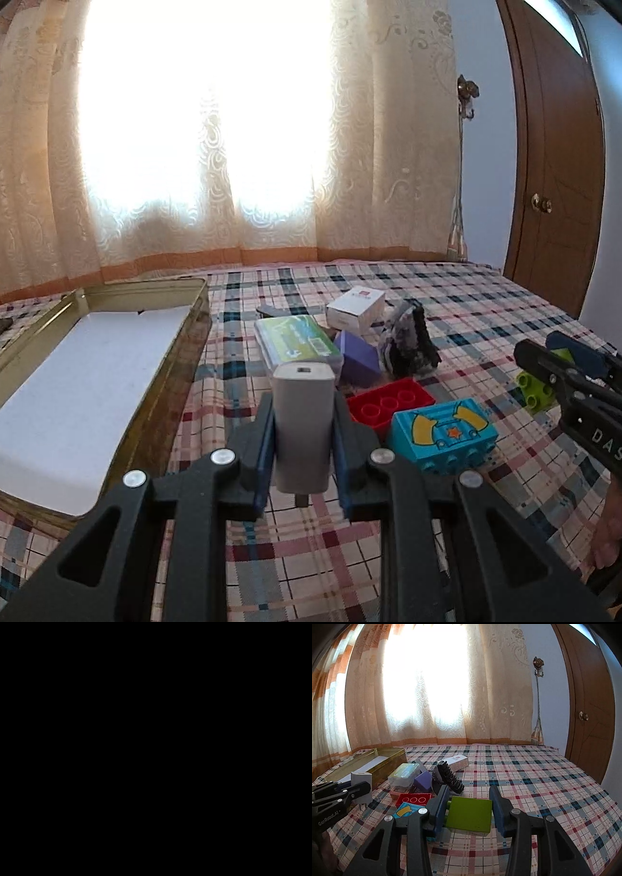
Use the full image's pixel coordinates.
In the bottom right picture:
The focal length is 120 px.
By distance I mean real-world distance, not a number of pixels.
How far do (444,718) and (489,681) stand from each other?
25.7 centimetres

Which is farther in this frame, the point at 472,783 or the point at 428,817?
the point at 472,783

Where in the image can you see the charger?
(362,799)

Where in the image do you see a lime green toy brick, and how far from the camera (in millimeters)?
[470,815], 91 millimeters

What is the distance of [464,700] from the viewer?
0.478m

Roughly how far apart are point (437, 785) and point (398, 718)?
0.501m

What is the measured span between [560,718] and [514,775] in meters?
0.555

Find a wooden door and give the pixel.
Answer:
(593, 701)

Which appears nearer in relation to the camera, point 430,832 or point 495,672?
point 430,832

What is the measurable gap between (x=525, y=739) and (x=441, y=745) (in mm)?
401

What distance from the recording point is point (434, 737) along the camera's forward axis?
1.808 ft

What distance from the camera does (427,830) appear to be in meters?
0.062

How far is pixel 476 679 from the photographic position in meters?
0.424

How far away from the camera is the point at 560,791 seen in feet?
0.660

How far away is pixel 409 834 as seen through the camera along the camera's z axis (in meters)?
0.052

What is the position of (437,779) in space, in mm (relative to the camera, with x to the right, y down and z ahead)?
(-58, 41, 213)

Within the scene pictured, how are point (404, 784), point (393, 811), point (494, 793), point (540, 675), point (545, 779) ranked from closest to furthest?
point (494, 793) → point (393, 811) → point (404, 784) → point (545, 779) → point (540, 675)

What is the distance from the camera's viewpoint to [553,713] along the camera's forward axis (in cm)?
50.8

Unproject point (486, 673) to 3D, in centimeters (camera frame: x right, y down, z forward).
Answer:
(7.5, -35.6, 40.5)

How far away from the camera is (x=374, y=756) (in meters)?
0.397
